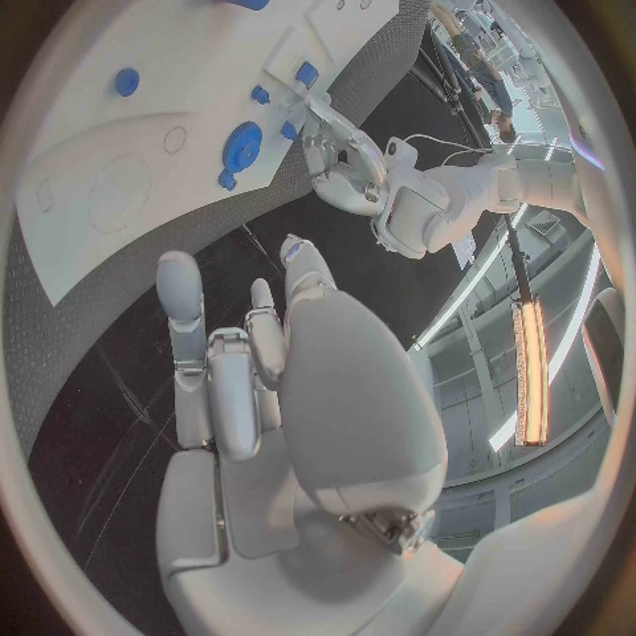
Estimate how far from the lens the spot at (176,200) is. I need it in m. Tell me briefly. The spot at (176,200) is at a depth of 0.157 m.
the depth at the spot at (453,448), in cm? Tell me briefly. Measured from the camera, the spot at (453,448) is 177.4 cm away.
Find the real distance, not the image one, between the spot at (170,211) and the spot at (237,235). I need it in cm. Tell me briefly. Measured point to point, the spot at (170,211) and the spot at (237,235) are 72.8 cm apart.
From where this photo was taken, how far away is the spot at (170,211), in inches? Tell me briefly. The z-distance from the camera to the spot at (170,211) is 6.2 in.
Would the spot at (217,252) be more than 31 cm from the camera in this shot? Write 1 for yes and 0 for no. 1
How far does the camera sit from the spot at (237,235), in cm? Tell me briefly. The spot at (237,235) lies at roughly 81.7 cm from the camera.
